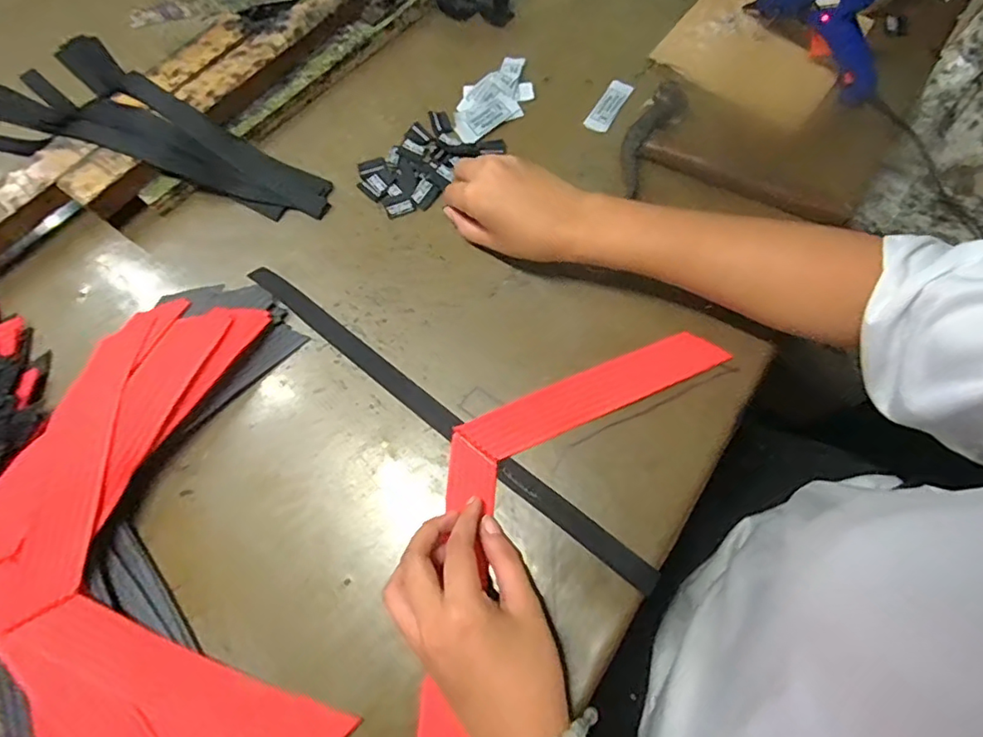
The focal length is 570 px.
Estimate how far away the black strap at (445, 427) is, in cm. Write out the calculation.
Edge pixels: (255, 271), (653, 586)
Physical span ≈ 35.9 cm
Span in pixels = √((653 − 255)² + (586 − 271)²) = 508 px
Depth = focal length × physical span ÷ span in pixels = 570 × 35.9 ÷ 508 = 40.3 cm
